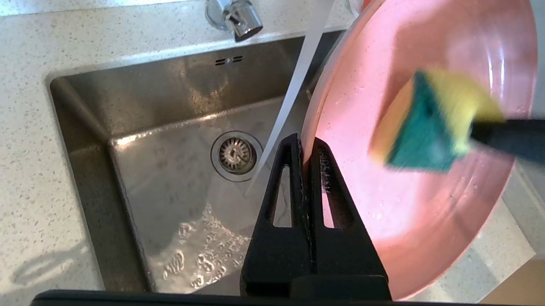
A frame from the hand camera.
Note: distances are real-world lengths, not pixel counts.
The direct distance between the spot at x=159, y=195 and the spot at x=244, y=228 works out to 0.18 m.
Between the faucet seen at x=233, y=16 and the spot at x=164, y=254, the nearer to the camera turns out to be the faucet seen at x=233, y=16.
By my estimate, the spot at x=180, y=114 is 0.58 m from the camera.
